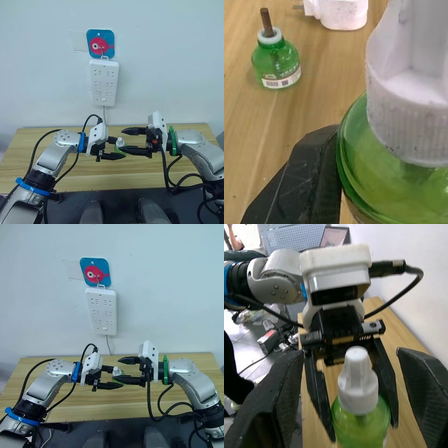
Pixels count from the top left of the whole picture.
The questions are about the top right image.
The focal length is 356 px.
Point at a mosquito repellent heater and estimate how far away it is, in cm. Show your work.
Position in the image: (334, 1)
Opposite edges: (302, 2), (367, 2)
Apparent span = 367 - 302 = 65 px
Physical span ≈ 7.6 cm
Distance from the camera = focal length * physical span / apparent span = 356 * 7.6 / 65 = 41.6 cm
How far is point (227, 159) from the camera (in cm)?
28.9
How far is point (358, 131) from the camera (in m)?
0.077
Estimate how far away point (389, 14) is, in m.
0.061
